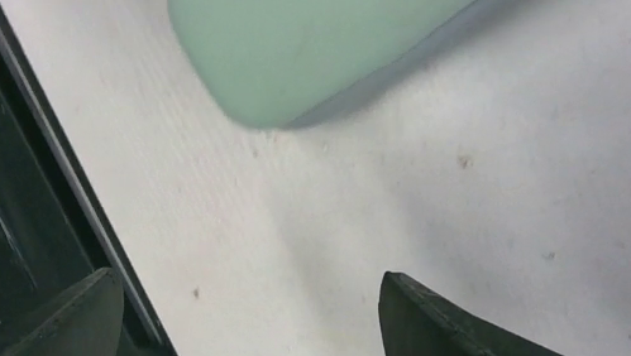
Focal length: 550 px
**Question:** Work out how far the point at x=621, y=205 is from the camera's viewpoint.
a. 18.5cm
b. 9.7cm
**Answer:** a.

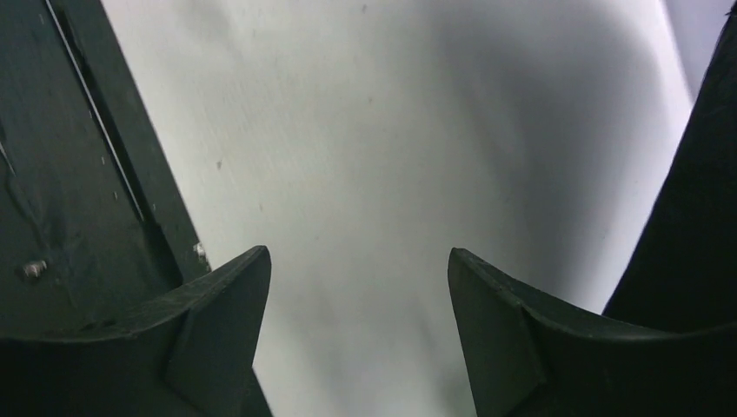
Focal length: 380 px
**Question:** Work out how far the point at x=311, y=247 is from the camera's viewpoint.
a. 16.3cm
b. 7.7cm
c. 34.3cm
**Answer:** c.

